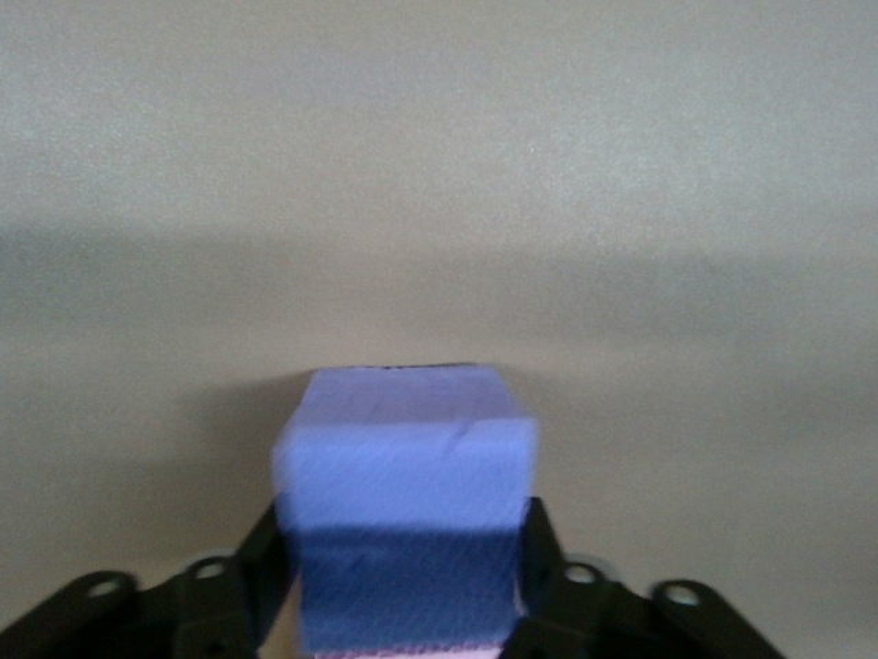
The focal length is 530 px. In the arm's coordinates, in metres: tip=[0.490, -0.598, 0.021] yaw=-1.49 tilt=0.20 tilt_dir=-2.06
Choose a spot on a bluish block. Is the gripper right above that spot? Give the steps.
Bluish block: at (405, 508)
Where the gripper would land: (409, 536)
Offset right in the image ≈ -0.005 m
Offset up in the image ≈ 0.028 m
Image right, in the arm's axes = (cos(yaw), sin(yaw)) = (cos(-1.49), sin(-1.49)) = (0.081, -0.997)
Image up, in the arm's axes = (-sin(yaw), cos(yaw)) = (0.997, 0.081)
Move = offset right · image right + offset up · image up = -0.005 · (0.081, -0.997) + 0.028 · (0.997, 0.081) = (0.028, 0.007) m
Goal = tip + move = (0.490, -0.598) + (0.028, 0.007) = (0.518, -0.591) m
Length of the move = √(0.028² + 0.007²) = 0.029 m
Lined up (within 0.02 m)? 0.029 ≥ 0.02, so no
